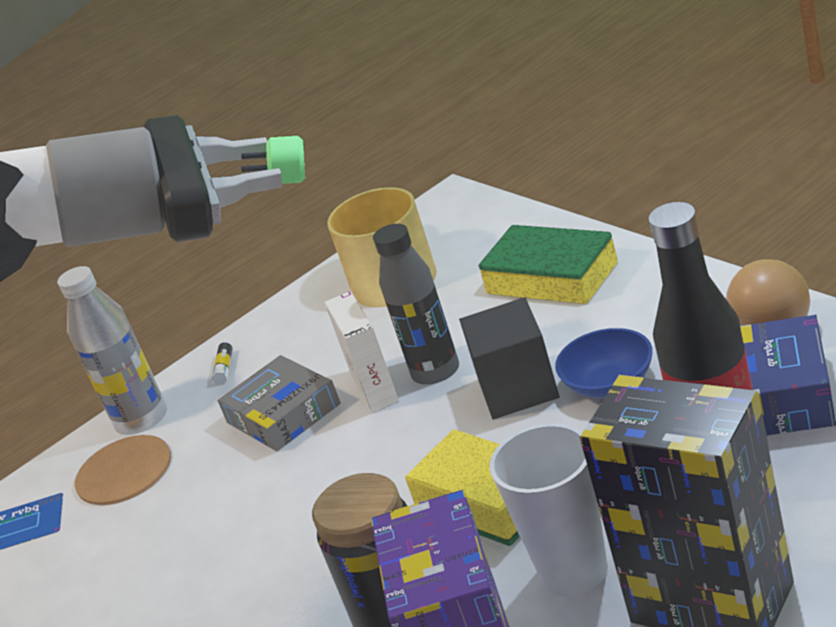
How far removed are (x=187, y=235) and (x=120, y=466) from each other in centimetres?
40.3

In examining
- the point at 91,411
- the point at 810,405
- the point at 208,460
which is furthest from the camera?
the point at 91,411

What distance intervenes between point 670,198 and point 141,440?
61.07 inches

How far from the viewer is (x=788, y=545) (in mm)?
1052

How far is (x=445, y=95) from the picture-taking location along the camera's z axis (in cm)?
331.7

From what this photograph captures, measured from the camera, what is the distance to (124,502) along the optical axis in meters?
1.303

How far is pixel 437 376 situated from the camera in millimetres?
1318

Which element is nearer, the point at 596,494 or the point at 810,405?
the point at 596,494

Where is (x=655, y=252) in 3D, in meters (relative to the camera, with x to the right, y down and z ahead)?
(0.217, -0.056, 1.397)

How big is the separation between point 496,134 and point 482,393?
6.108 ft

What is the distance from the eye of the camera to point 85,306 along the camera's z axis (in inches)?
51.98

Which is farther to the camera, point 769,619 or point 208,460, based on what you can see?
point 208,460

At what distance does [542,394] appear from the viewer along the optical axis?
1252 mm

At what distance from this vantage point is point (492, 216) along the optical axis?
1.530m

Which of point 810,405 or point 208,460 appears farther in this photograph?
point 208,460

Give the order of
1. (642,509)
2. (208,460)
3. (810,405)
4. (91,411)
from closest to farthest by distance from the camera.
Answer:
1. (642,509)
2. (810,405)
3. (208,460)
4. (91,411)

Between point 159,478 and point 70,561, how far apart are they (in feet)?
0.350

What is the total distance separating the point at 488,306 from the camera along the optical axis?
1.398 meters

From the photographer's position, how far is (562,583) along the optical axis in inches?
41.78

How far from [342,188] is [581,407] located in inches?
74.85

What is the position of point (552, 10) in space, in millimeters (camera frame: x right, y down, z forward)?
(312, -703, 3536)

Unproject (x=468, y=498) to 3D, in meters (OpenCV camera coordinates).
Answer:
(0.038, 0.137, 1.127)

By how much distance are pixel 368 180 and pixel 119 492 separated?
6.015 feet
